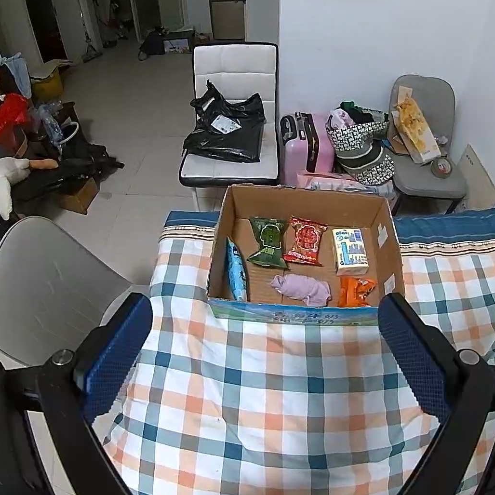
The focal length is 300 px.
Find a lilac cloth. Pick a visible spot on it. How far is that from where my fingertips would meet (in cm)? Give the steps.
Where the fingertips would meet: pixel (262, 286), depth ≈ 13.1 cm
Lilac cloth: pixel (302, 289), depth ≈ 53.5 cm
Ahead = object depth - fingertip depth = 53.5 - 13.1 = 40.4 cm
Right of the fingertips ≈ 7.4 cm
Down from the fingertips ≈ 11.4 cm
Distance = √(ahead² + right² + down²) = √(40.4² + 7.4² + 11.4²) = 42.6 cm
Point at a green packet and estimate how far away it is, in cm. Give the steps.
Location: (269, 242)
Edges: (267, 268), (270, 218)
Span in pixels = √((270 - 267)² + (268 - 218)²) = 50 px
Real span ≈ 10.6 cm
Distance = focal length · real span / span in pixels = 300 · 10.6 / 50 = 63.6 cm
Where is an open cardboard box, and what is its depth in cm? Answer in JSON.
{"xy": [389, 239], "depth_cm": 55.3}
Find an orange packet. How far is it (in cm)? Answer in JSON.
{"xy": [354, 292], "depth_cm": 51.0}
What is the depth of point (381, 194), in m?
1.30
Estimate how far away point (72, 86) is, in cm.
287.1
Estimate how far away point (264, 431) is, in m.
0.38
